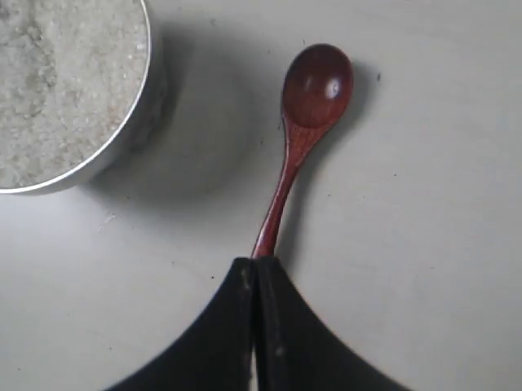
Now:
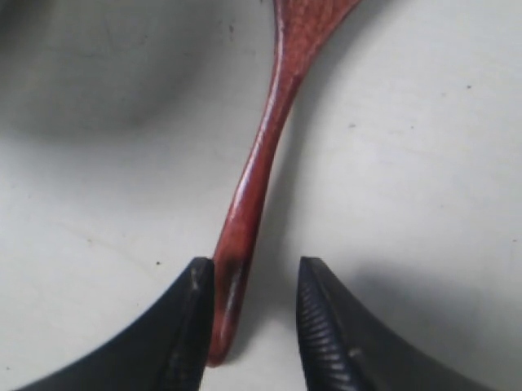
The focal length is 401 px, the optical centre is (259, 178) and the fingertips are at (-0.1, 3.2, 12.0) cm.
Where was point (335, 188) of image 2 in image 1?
[319, 233]
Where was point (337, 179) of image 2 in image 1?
[320, 228]
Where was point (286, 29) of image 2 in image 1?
[290, 143]
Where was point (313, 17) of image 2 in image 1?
[304, 137]
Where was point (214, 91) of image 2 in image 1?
[251, 175]
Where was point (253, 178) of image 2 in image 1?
[270, 222]
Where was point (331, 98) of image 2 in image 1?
[316, 180]
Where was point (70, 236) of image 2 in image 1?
[163, 260]
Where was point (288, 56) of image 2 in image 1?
[291, 156]
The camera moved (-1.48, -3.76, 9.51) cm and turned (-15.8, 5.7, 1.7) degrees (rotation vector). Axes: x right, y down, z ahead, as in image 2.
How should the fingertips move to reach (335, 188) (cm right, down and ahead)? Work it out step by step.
In image 1: (319, 233)
Lens distortion: small
Without the rotation = (319, 233) rotated by (15.8, -5.7, -1.7) degrees = (278, 120)
Shift in y = 120 − 188 = -68 px
Pixels from centre = 120 − 178 = -58 px
Depth = (focal length × move down − pixels from centre × move ahead) / shift = (401 × (-3.76) − (-58) × 9.51) / (-68) = (-1507.76 − (-551.58)) / (-68) = -956.18 / (-68) = 14.1 cm
Right of the camera = (x − centre x) × depth / focal length = (335 − 259) × 14.1 / 401 = 2.7 cm
Down from the camera = (y − centre y) × depth / focal length = (188 − 178) × 14.1 / 401 = 0.4 cm
From the fingertips = (right, down, depth) − fingertips = (2.7, 0.4, 14.1) − (-0.1, 3.2, 12.0) = (2.8, -2.8, 2.1) cm
Between the fingers? no
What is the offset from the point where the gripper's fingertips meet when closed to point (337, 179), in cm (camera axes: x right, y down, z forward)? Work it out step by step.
In image 1: (320, 228)
Lens distortion: small
Without the rotation = (320, 228) rotated by (15.8, -5.7, -1.7) degrees = (279, 115)
Shift in y = 115 − 179 = -64 px
Pixels from centre = 115 − 178 = -63 px
Depth = (focal length × move down − pixels from centre × move ahead) / shift = (401 × (-3.76) − (-63) × 9.51) / (-64) = (-1507.76 − (-599.13)) / (-64) = -908.63 / (-64) = 14.2 cm
Right of the camera = (x − centre x) × depth / focal length = (337 − 259) × 14.2 / 401 = 2.8 cm
Down from the camera = (y − centre y) × depth / focal length = (179 − 178) × 14.2 / 401 = 0.0 cm
From the fingertips = (right, down, depth) − fingertips = (2.8, 0.0, 14.2) − (-0.1, 3.2, 12.0) = (2.9, -3.2, 2.2) cm
Between the fingers? no
